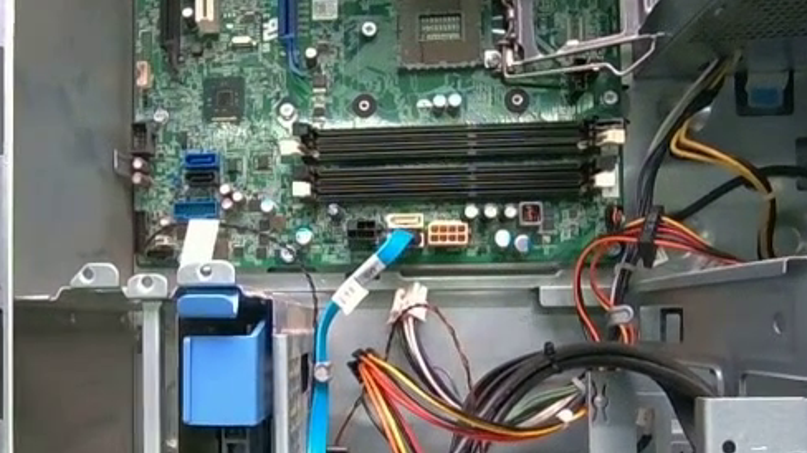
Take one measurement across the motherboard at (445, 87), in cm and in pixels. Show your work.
Real size ≈ 24.2 cm
Endpoints: (136, 87), (622, 87)
Apparent size = 622 - 136 = 486 px
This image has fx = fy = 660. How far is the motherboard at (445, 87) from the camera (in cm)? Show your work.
Distance = focal length × real size / apparent size = 660 × 24.2 / 486 = 32.9 cm
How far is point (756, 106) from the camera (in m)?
0.32
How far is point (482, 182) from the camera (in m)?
0.32
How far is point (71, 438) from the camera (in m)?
0.28
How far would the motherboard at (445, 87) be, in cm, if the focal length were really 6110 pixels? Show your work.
Distance = focal length × real size / apparent size = 6110 × 24.2 / 486 = 304.2 cm
